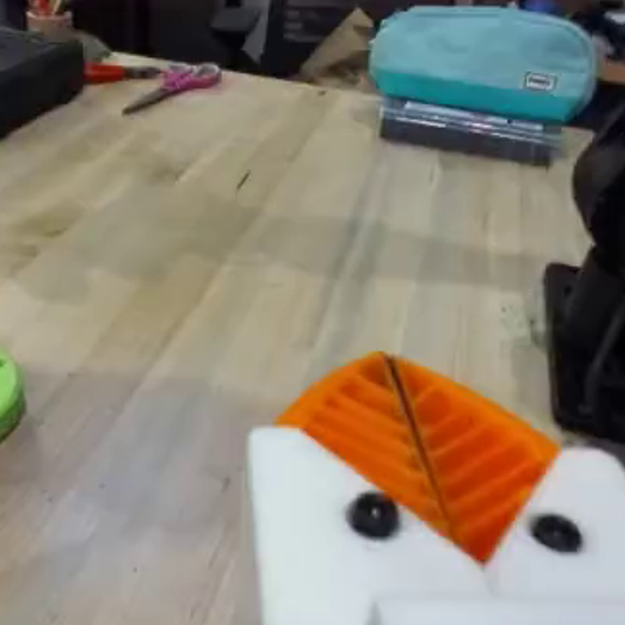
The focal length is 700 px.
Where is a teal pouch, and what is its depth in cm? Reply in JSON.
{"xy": [502, 62], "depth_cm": 73.4}
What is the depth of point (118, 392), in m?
0.43
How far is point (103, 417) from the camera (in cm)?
40.8
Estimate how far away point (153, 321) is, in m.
0.49
